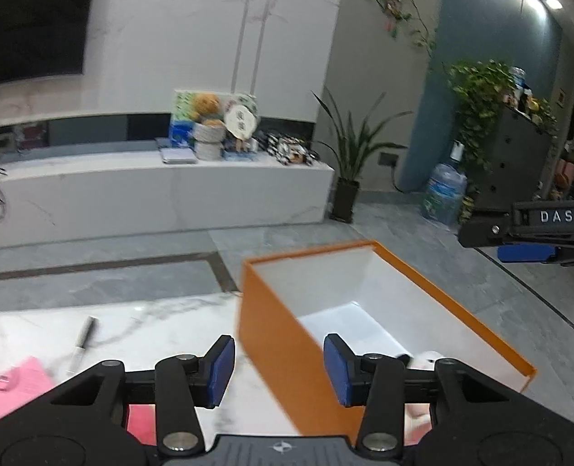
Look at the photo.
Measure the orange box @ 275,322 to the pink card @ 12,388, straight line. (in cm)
~29.8cm
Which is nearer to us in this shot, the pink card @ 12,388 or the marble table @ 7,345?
the pink card
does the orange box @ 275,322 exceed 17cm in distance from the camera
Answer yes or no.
yes
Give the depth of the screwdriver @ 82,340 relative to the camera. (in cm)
~34.3cm
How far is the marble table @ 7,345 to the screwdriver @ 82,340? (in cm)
~11.3cm
